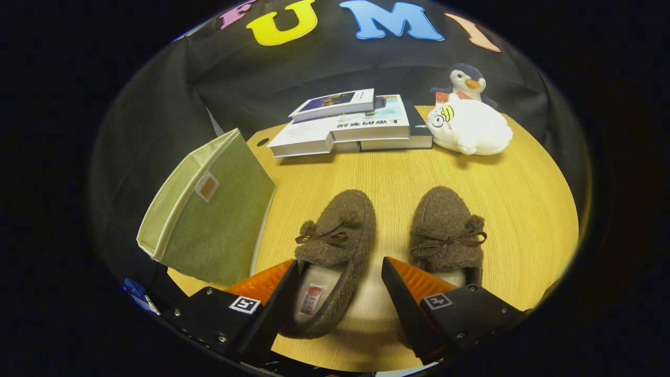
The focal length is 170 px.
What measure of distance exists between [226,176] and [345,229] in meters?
0.209

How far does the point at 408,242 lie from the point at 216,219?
275 millimetres

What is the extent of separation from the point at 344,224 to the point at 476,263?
0.497 feet

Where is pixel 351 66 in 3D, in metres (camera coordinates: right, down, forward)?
(0.046, -0.580, 0.488)

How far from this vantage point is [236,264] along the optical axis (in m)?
0.219

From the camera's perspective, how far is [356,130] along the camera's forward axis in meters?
0.326

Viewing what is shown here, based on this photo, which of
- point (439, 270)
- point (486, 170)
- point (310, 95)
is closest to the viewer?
point (439, 270)

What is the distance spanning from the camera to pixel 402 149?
0.345 m

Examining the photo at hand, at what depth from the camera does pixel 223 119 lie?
2.455ft

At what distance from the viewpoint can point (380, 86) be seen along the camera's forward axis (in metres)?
0.541

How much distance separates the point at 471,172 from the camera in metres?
0.252

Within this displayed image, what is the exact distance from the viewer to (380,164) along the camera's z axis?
33.2 centimetres

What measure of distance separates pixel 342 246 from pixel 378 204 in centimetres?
12.3

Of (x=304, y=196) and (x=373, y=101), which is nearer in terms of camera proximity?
(x=304, y=196)

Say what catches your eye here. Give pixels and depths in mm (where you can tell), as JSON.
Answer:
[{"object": "white plush toy", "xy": [468, 128], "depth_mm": 229}, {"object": "penguin plush", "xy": [468, 81]}, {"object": "wooden table", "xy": [502, 188]}, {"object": "green fabric storage box", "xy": [209, 209], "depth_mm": 192}]

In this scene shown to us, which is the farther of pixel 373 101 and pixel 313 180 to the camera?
pixel 373 101

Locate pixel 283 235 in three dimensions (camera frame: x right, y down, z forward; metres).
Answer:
(-0.097, 0.081, 0.280)

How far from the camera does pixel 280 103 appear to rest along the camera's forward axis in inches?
26.28
